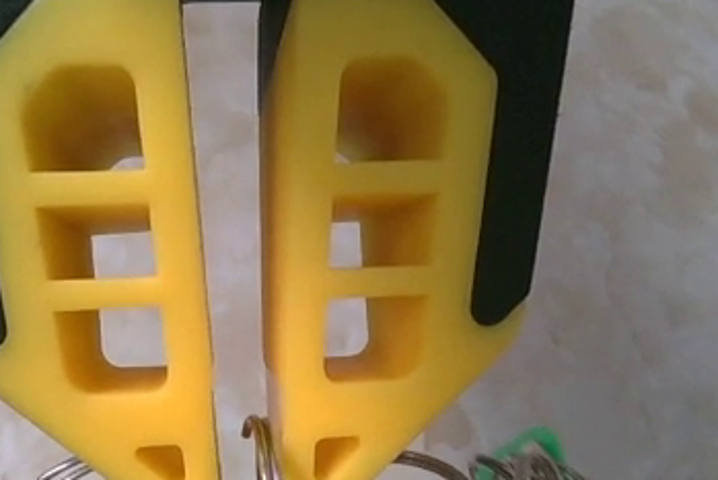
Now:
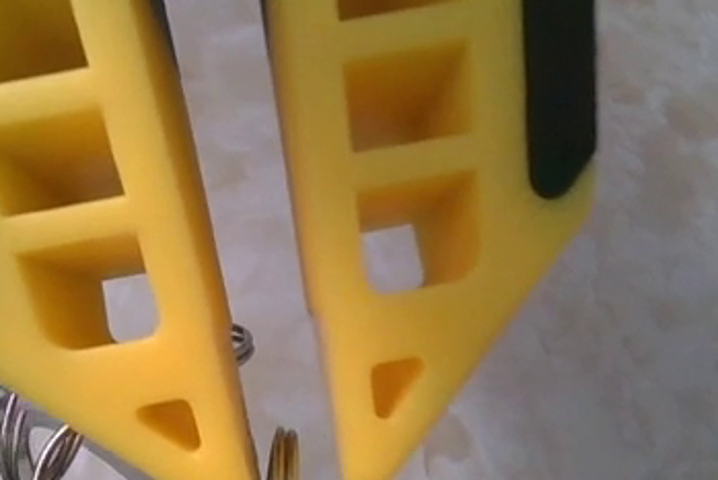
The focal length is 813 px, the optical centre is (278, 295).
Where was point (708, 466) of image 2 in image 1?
[712, 469]
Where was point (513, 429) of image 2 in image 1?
[516, 420]
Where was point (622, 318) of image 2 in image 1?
[633, 312]
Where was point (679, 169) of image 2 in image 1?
[698, 163]
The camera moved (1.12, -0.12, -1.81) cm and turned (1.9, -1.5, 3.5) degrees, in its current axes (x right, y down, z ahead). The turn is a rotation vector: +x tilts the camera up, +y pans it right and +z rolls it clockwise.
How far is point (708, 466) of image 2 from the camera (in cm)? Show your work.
In image 1: (712, 469)
Lens distortion: small
With the camera's turn undone = (712, 469) rotated by (-1.9, 1.5, -3.5) degrees = (754, 472)
Parallax in x = 754 - 708 = 46 px
Pixels from centre = 754 - 278 = 476 px
Depth = (focal length * move right - pixels from centre * move ahead) / parallax = (813 * 1.12 - 476 * (-1.81)) / 46 = (910.56 - (-861.56)) / 46 = 1772.12 / 46 = 38.5 cm
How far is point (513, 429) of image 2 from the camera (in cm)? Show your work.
In image 1: (516, 420)
Lens distortion: small
With the camera's turn undone = (516, 420) rotated by (-1.9, 1.5, -3.5) degrees = (549, 433)
Parallax in x = 549 - 513 = 36 px
Pixels from centre = 549 - 278 = 271 px
Depth = (focal length * move right - pixels from centre * move ahead) / parallax = (813 * 1.12 - 271 * (-1.81)) / 36 = (910.56 - (-490.51)) / 36 = 1401.07 / 36 = 38.9 cm
